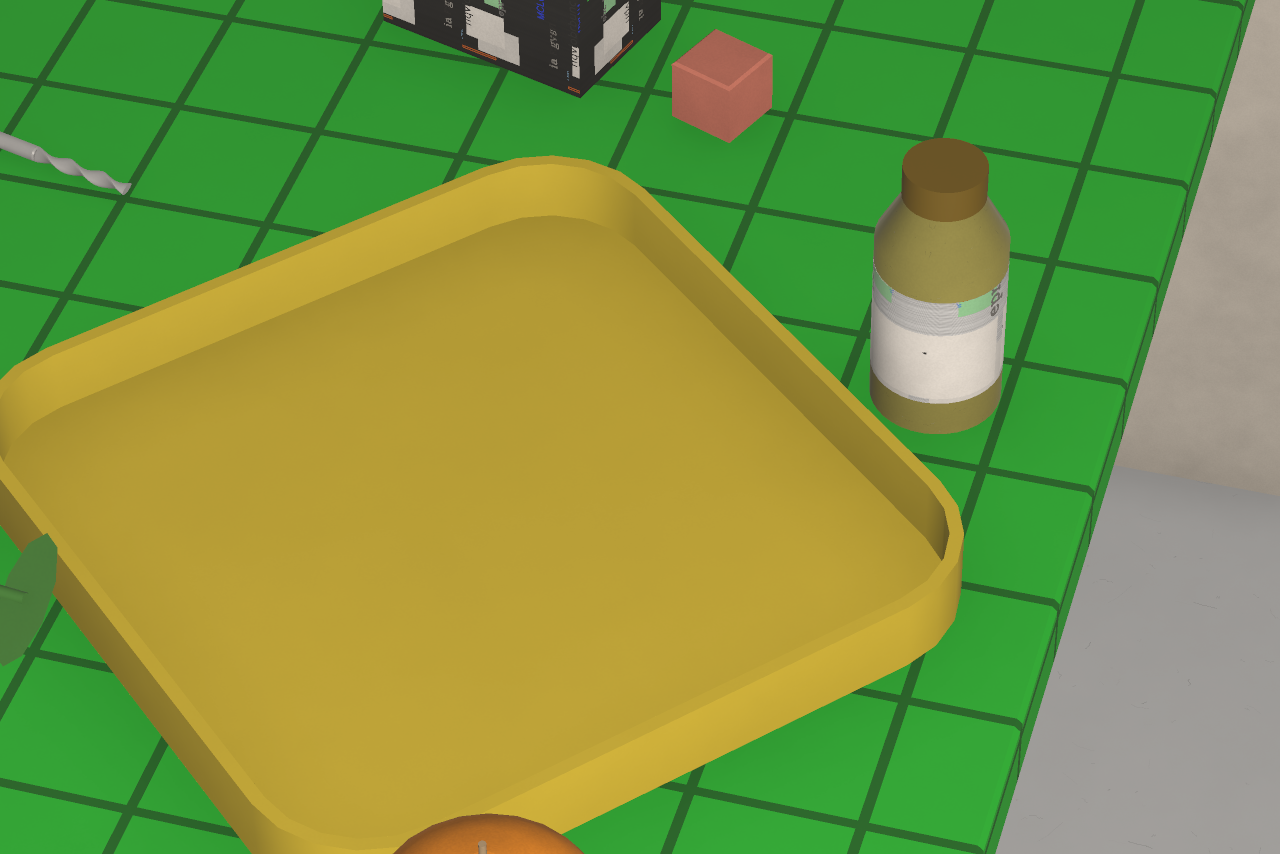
Q: How far apart are the tray at pixel (471, 515) and the cube at pixel (722, 85) in real space, point to point? Measure in metres.
A: 0.23
Q: Distance between the spot at pixel (46, 693) and the bottle at pixel (939, 293) please
Measure in metres.
A: 0.34
Q: Compute the depth of the spot at pixel (230, 228) in camera coordinates. Measure in metres.
A: 1.61
